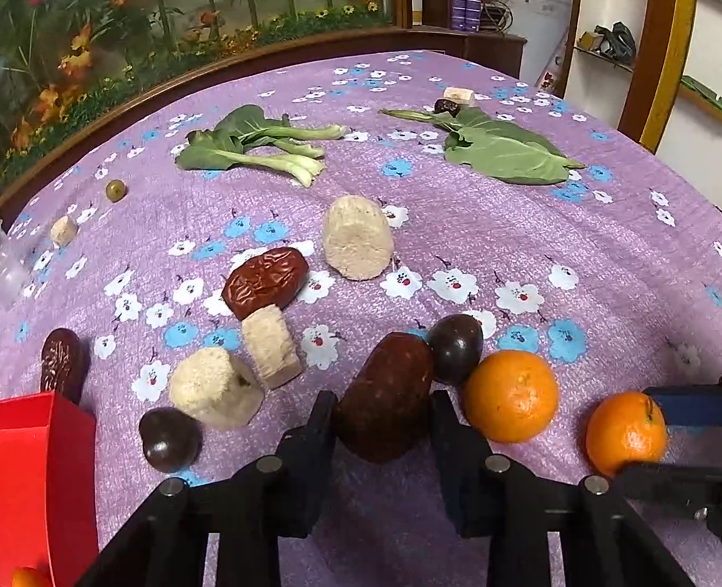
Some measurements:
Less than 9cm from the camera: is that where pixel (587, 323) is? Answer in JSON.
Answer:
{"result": false}
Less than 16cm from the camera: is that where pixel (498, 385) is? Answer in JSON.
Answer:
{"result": true}
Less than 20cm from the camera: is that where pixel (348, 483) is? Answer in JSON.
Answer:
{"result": true}
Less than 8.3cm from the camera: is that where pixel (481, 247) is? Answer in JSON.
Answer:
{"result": false}
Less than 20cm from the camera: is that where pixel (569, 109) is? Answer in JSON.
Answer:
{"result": false}
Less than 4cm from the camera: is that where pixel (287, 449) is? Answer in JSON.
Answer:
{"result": false}
